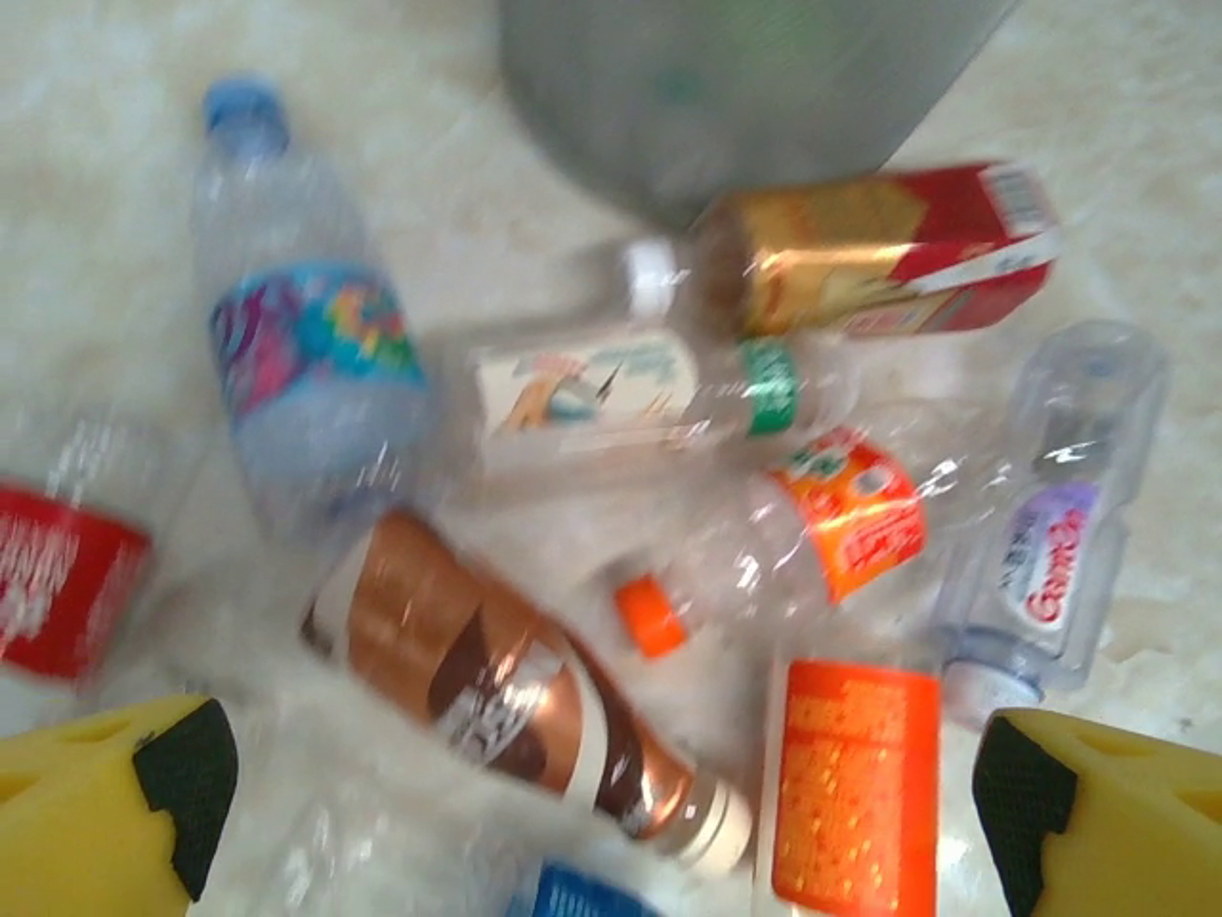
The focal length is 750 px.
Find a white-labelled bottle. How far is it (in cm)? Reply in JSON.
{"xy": [1024, 600], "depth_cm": 26.8}
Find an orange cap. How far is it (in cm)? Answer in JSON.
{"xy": [655, 629], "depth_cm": 27.0}
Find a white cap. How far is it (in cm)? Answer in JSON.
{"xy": [978, 688], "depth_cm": 26.9}
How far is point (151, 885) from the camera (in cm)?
7.9
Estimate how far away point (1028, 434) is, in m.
0.31
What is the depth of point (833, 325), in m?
0.31
